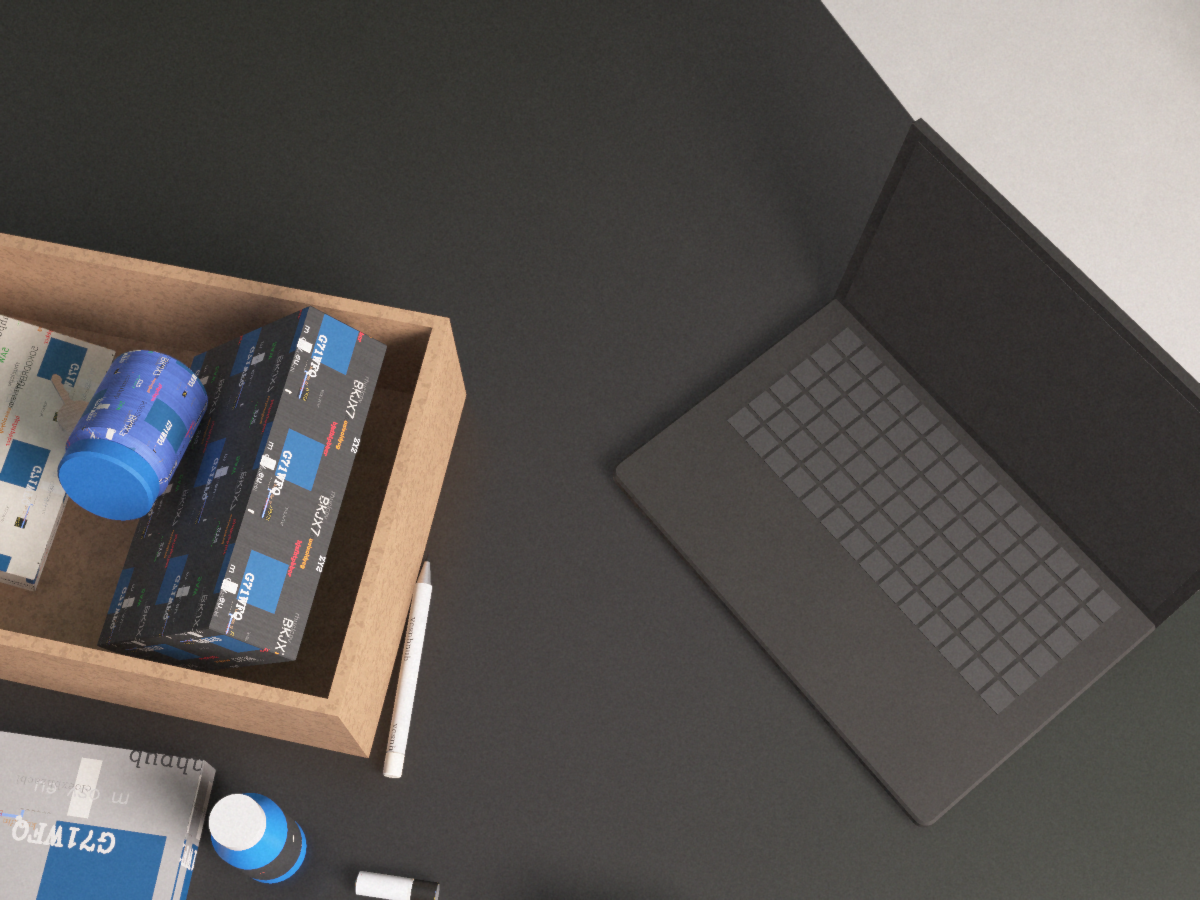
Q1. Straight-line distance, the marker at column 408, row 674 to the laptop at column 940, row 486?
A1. ~374 millimetres

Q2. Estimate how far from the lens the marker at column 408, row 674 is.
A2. ~1075 millimetres

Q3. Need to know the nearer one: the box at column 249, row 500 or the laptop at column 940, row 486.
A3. the box

